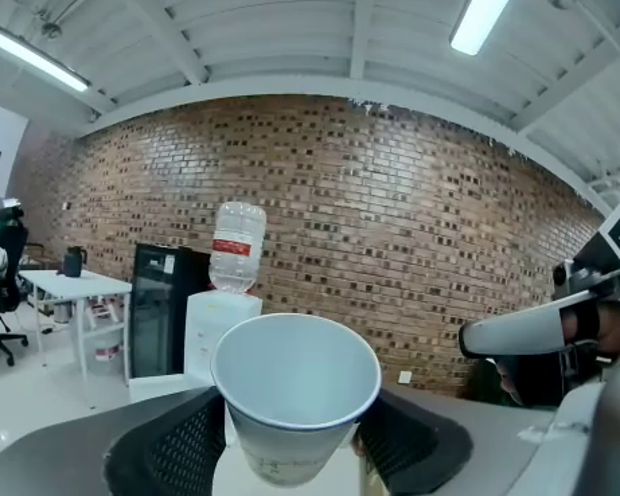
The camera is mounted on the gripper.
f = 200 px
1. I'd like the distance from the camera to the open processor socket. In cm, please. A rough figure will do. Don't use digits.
open processor socket not found
2. Point to a white cup.
(296, 390)
3. does the surface at (202, 296) sit closer to the lens than the surface at (182, 363) does
yes
